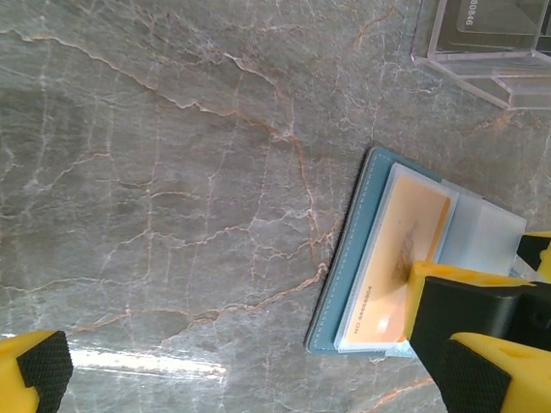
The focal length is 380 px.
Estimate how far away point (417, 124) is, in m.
0.195
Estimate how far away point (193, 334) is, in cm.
15.4
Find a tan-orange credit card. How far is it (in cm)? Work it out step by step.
Position in the image: (411, 226)
Edges: (369, 347), (426, 178)
Apparent span = sqrt((426 - 369)**2 + (347 - 178)**2) = 178 px
Actual span ~ 9.1 cm
Distance from the camera = focal length * actual span / apparent span = 380 * 9.1 / 178 = 19.4 cm
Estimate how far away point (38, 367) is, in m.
0.082
